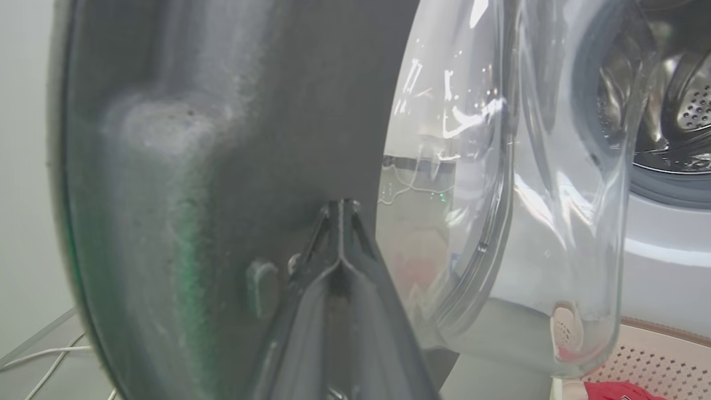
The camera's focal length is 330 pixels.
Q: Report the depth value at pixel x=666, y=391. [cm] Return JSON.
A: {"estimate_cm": 49.7}
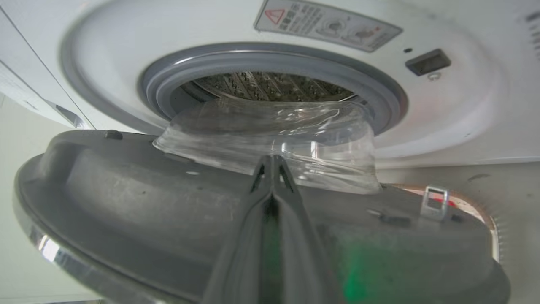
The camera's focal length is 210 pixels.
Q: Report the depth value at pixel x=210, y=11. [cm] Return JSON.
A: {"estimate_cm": 12.6}
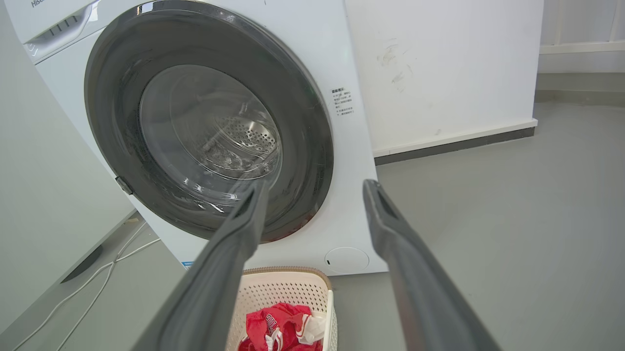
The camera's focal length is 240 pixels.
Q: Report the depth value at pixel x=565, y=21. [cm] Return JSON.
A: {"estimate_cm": 109.3}
